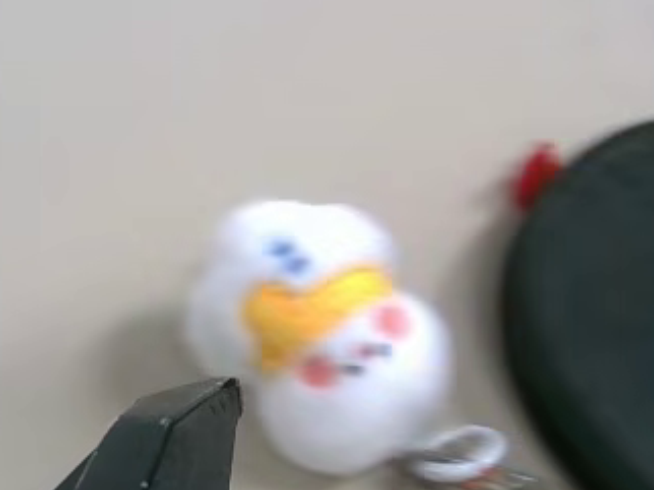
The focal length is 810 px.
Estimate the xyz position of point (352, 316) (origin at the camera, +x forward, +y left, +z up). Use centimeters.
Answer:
(18.1, -0.6, -1.7)

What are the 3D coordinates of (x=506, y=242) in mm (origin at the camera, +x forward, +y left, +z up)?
(260, -59, 0)

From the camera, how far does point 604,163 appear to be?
259 millimetres

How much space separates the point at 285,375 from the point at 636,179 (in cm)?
14.2

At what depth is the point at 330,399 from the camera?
0.583ft

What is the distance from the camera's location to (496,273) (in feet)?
0.820

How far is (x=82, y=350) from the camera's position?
215mm

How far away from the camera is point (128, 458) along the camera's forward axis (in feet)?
0.243

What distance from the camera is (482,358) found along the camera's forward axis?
0.222 meters

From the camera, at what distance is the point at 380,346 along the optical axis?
0.181m

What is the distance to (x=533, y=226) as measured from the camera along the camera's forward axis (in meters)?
0.238

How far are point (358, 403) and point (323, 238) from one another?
40 millimetres

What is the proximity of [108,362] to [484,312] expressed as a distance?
10.8 centimetres

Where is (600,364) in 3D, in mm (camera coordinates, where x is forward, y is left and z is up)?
(200, -71, -31)

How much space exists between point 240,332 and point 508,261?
0.301 ft

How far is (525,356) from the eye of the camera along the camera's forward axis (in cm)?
20.9

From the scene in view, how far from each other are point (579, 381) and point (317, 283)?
0.234 feet
